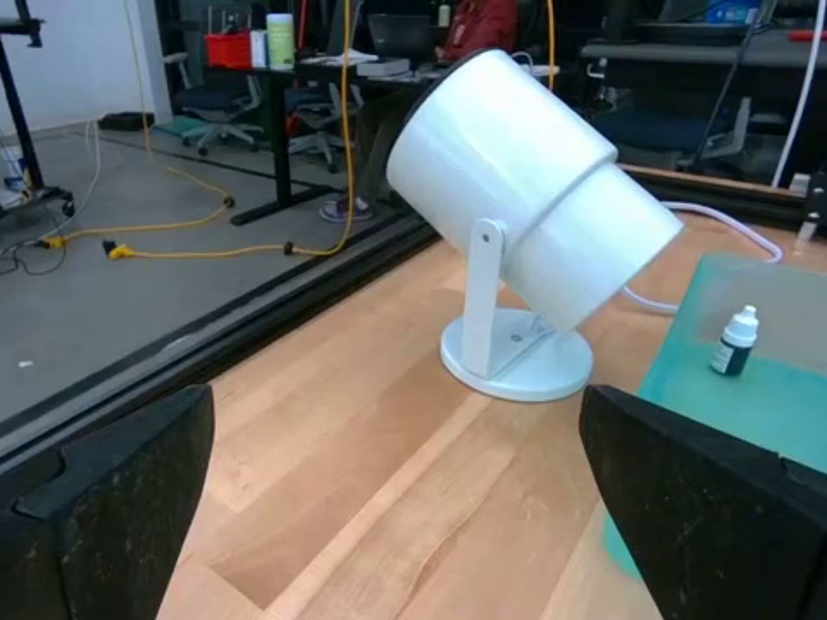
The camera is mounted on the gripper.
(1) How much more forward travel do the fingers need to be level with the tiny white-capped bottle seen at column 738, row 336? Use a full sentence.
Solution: Along the tool axis, the tiny white-capped bottle seen at column 738, row 336 sits beyond the tool tip by 249 millimeters.
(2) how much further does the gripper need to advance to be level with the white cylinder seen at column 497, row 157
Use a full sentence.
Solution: For the fingertips to be even with the white cylinder seen at column 497, row 157, the arm must advance 217 millimeters.
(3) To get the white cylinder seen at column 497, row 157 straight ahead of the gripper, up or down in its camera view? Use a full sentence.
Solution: The gripper, to aim squarely at the white cylinder seen at column 497, row 157, must move in the image up.
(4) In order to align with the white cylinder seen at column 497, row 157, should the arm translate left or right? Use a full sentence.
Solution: For alignment with the white cylinder seen at column 497, row 157, the direction of travel is right.
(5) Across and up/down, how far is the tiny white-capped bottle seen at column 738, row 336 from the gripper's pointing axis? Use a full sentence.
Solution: The gripper should go 249 millimeters to the right and 85 millimeters down.
